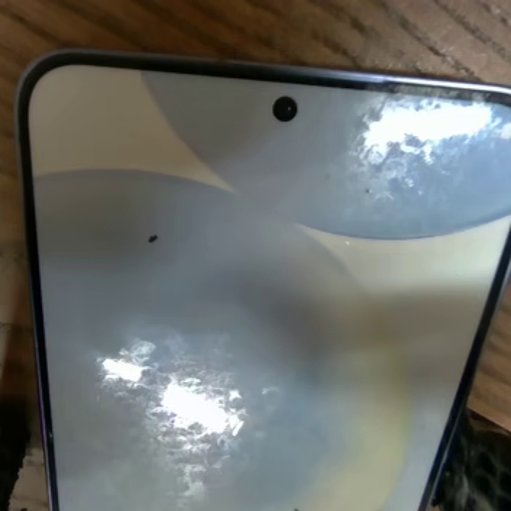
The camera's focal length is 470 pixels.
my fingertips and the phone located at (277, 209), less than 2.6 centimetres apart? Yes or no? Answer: No.
